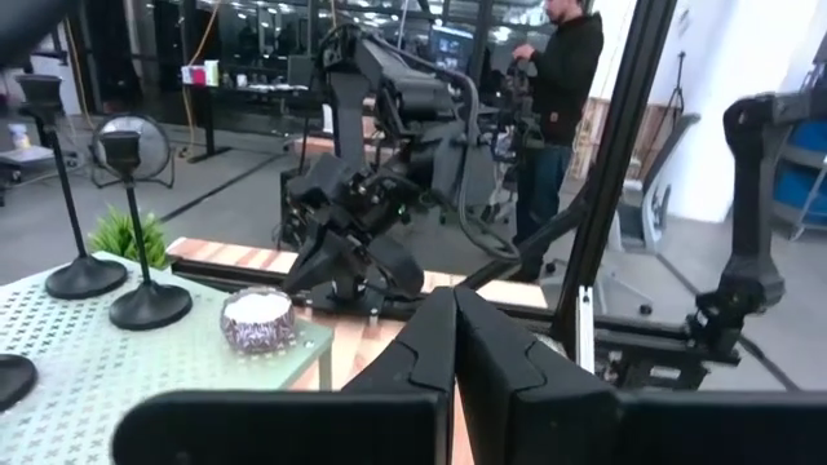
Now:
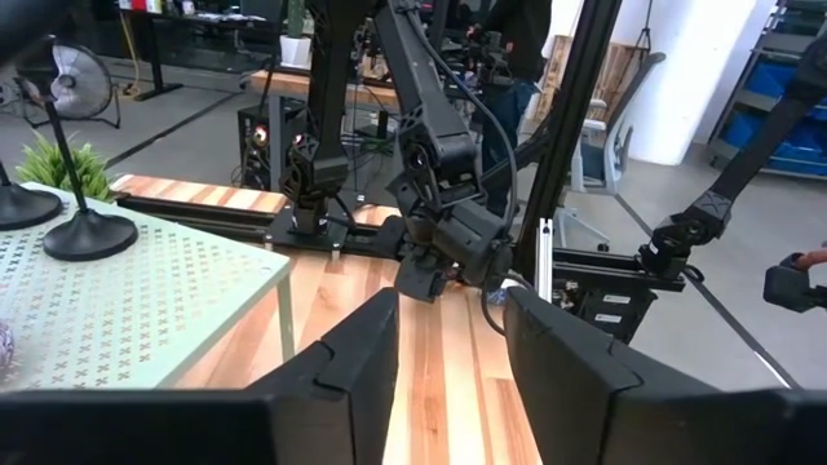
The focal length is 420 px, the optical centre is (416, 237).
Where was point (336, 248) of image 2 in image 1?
[374, 314]
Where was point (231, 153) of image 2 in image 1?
[273, 211]
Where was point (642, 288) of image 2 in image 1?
[693, 362]
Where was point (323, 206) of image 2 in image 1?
[361, 272]
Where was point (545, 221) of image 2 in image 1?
[585, 289]
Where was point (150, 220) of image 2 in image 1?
[202, 289]
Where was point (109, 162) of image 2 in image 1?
[161, 220]
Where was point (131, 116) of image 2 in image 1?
[183, 177]
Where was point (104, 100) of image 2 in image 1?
[161, 163]
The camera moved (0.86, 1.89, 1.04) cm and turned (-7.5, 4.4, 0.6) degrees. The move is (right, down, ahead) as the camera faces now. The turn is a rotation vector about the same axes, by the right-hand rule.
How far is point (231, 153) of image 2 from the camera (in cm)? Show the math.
Match in image 1: (273, 211)
Lens distortion: small
Without the rotation = (273, 211) rotated by (7.5, -4.4, -0.6) degrees = (233, 155)
Parallax in x = 233 - 231 = 2 px, too small to triangulate
Depth ~ 323.3 cm
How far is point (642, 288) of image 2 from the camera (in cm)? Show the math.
Match in image 1: (693, 362)
Lens distortion: small
Without the rotation = (693, 362) rotated by (7.5, -4.4, -0.6) degrees = (643, 297)
Parallax in y = 297 - 288 = 9 px, too small to triangulate
Depth ~ 80.0 cm
